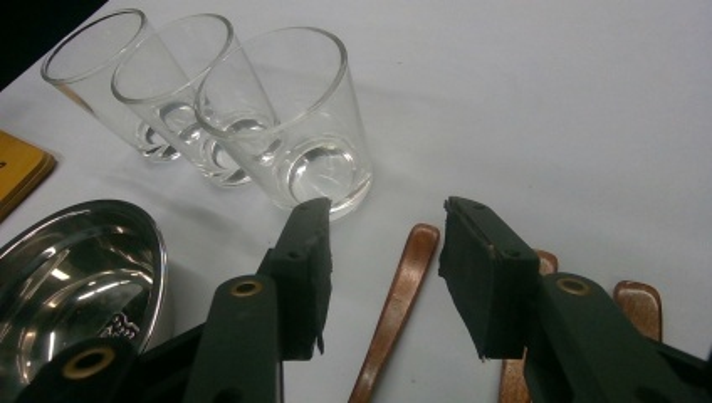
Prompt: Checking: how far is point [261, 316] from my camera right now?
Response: 6.2 centimetres.

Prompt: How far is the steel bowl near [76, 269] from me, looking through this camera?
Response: 21.6 centimetres.

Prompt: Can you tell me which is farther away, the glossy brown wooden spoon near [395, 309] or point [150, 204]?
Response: Point [150, 204].

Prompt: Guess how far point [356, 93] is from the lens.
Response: 27.1 centimetres.

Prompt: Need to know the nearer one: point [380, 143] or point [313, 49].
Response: Point [313, 49].

